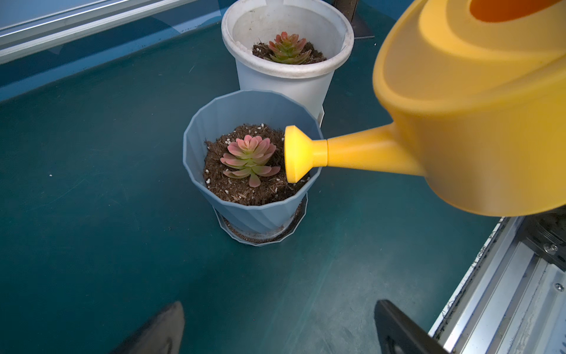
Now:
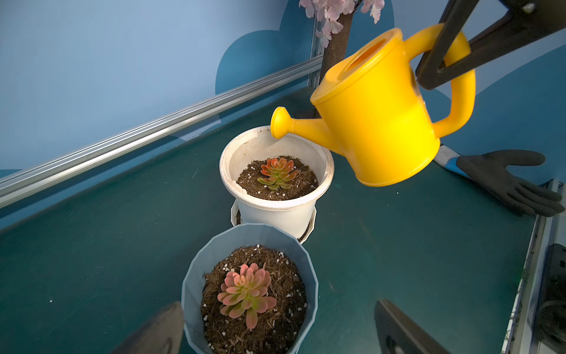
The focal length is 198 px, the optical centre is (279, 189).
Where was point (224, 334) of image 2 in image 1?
[227, 191]
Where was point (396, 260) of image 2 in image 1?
hidden
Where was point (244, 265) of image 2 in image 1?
[248, 136]
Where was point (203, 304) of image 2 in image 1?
[206, 170]
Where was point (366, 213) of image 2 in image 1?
[376, 122]
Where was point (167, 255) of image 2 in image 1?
[167, 144]
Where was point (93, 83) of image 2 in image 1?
out of view
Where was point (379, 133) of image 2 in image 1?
out of view
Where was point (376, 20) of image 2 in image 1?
out of view
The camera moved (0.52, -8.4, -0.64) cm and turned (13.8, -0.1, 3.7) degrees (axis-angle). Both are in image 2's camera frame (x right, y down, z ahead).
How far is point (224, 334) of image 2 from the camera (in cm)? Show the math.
Match in image 1: (227, 191)
Lens distortion: small, but non-square pixels can throw off triangulation
Depth ≈ 20.3 cm
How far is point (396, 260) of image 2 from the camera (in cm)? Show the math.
Match in image 1: hidden, so can't triangulate
Depth ≈ 34.8 cm
